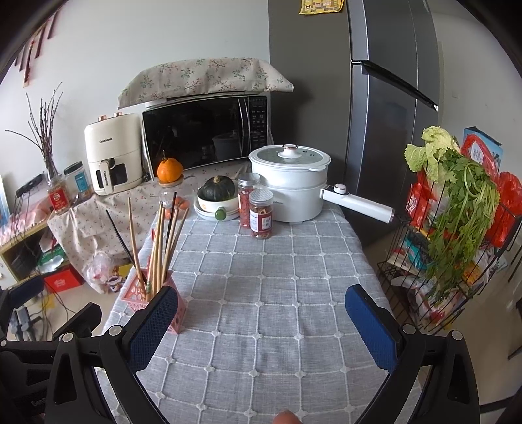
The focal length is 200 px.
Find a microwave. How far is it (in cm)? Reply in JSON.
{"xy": [209, 128], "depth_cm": 61.0}
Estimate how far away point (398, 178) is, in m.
0.754
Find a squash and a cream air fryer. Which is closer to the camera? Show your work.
Squash: at (218, 189), depth ≈ 56.5 cm
Cream air fryer: at (113, 140), depth ≈ 50.5 cm
Comparison: 50.5 < 56.5
Closer to the camera: cream air fryer
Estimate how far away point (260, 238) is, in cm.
52.7
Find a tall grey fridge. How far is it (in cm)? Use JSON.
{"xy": [363, 118], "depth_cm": 50.1}
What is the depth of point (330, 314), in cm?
33.9
